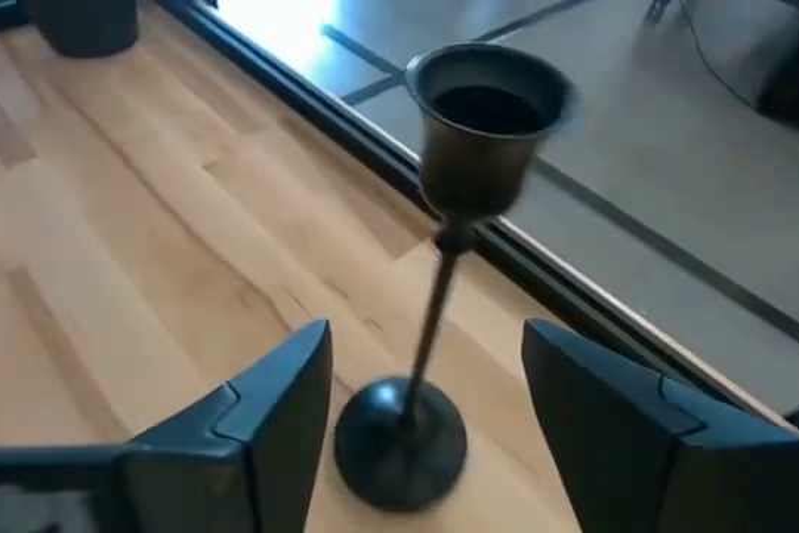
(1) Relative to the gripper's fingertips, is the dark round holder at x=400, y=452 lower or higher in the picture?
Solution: Lower
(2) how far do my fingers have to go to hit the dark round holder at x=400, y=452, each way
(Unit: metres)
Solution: Left by 0.007 metres, down by 0.112 metres, forward by 0.091 metres
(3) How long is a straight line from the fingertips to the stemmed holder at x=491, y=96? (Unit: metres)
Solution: Around 0.054 metres
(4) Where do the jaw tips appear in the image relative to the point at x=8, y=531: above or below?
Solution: Above
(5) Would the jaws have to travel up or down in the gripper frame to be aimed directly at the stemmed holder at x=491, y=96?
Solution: Up
